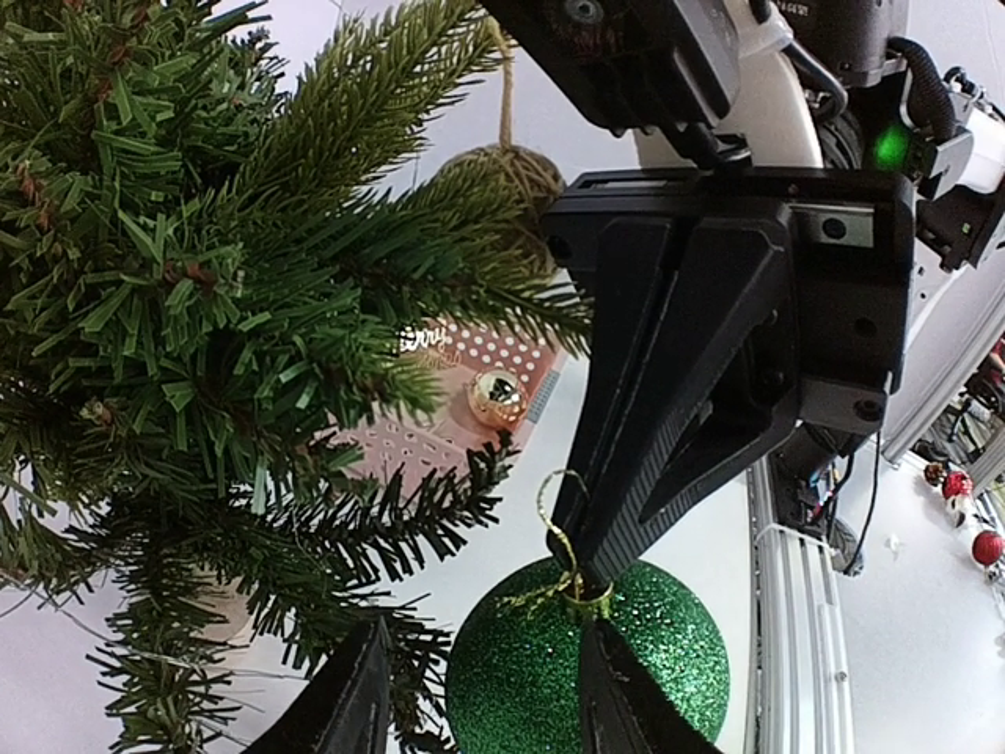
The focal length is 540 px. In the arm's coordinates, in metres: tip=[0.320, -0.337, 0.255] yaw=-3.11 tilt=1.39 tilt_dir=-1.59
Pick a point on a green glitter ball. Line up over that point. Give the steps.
Green glitter ball: at (514, 658)
Where the gripper would land: (459, 679)
Gap right in the picture ≈ 0.009 m
Gap up in the picture ≈ 0.003 m
Picture right, in the arm's axes = (cos(yaw), sin(yaw)) = (cos(-3.11), sin(-3.11)) = (-1.000, -0.032)
Picture up, in the arm's axes = (-sin(yaw), cos(yaw)) = (0.032, -1.000)
Move = gap right × picture right + gap up × picture up = 0.009 × (-1.000, -0.032) + 0.003 × (0.032, -1.000) = (-0.009, -0.003) m
Target = tip + move = (0.320, -0.337) + (-0.009, -0.003) = (0.311, -0.340) m
Length of the move = √((-0.009)² + (-0.003)²) = 0.009 m
Already lined up (within 0.02 m)? 0.009 < 0.02, so yes
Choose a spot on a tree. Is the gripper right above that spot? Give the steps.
Tree: at (214, 278)
Where the gripper would land: (459, 679)
Gap right in the picture ≈ -0.058 m
Gap up in the picture ≈ 0.021 m
Picture right, in the arm's axes = (cos(yaw), sin(yaw)) = (cos(-3.11), sin(-3.11)) = (-1.000, -0.032)
Picture up, in the arm's axes = (-sin(yaw), cos(yaw)) = (0.032, -1.000)
Move = gap right × picture right + gap up × picture up = -0.058 × (-1.000, -0.032) + 0.021 × (0.032, -1.000) = (0.059, -0.019) m
Target = tip + move = (0.320, -0.337) + (0.059, -0.019) = (0.379, -0.356) m
Length of the move = √(0.059² + (-0.019)²) = 0.062 m
Lined up (within 0.02 m)? 0.062 ≥ 0.02, so no
